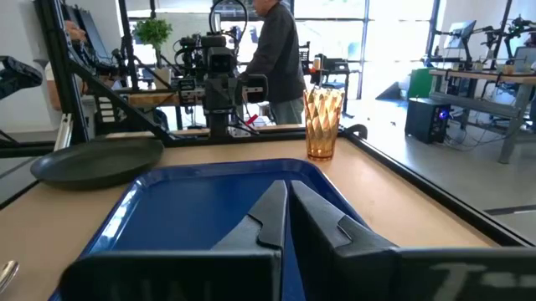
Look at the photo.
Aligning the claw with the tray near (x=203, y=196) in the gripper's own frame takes 13.1 centimeters left and 20.3 centimeters down.
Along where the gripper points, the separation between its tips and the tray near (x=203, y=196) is 34.4 centimeters.
